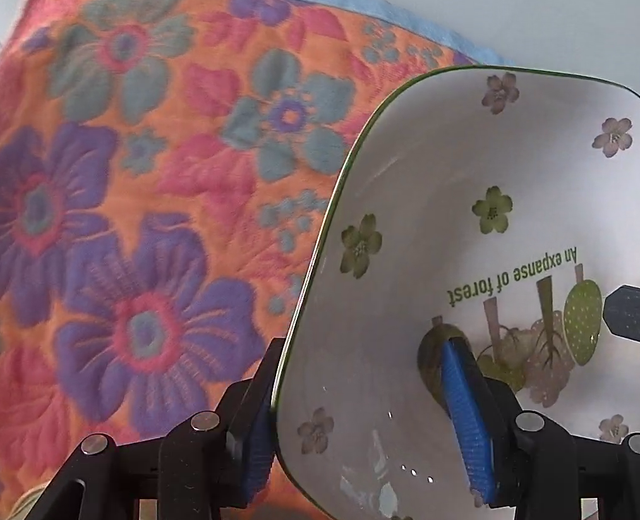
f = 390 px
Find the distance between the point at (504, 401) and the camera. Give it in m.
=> 0.079 meters.
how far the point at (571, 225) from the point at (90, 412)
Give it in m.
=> 0.242 meters.
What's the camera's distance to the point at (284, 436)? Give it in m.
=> 0.089 meters.
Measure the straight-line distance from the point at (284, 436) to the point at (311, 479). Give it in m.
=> 0.017 meters.
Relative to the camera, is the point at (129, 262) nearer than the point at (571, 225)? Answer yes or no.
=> No.
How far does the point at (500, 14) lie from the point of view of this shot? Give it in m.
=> 0.224 meters.
